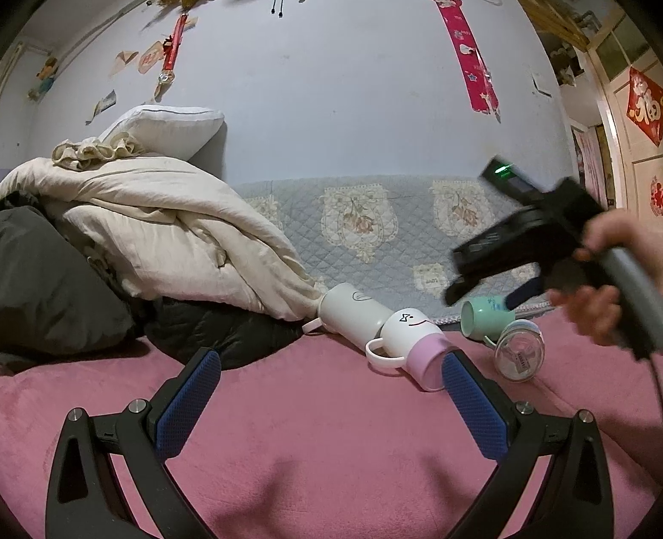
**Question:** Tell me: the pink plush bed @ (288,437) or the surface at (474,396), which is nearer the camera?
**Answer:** The surface at (474,396)

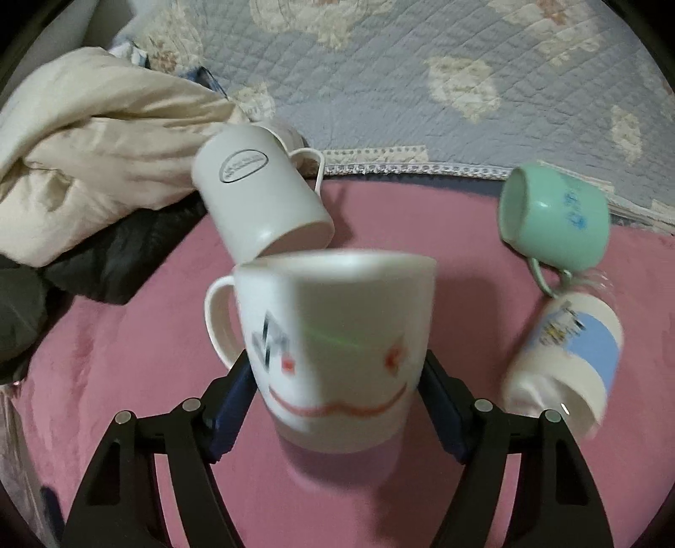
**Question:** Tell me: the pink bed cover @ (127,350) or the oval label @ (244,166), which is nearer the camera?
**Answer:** The oval label

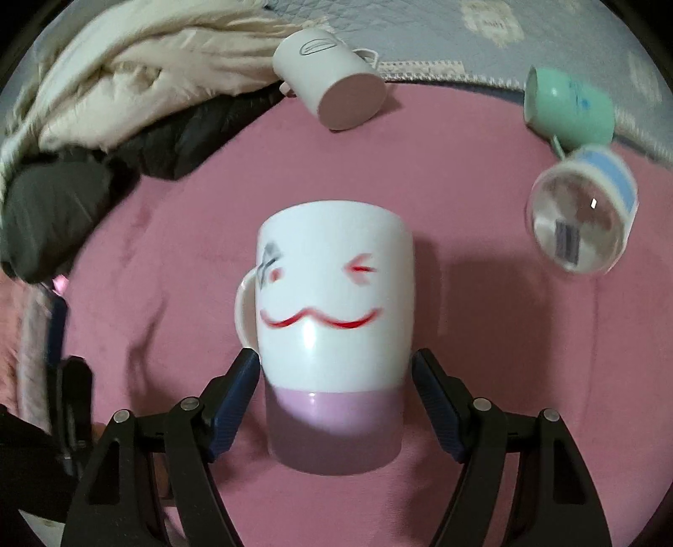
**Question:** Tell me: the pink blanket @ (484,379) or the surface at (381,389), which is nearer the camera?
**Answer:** The surface at (381,389)

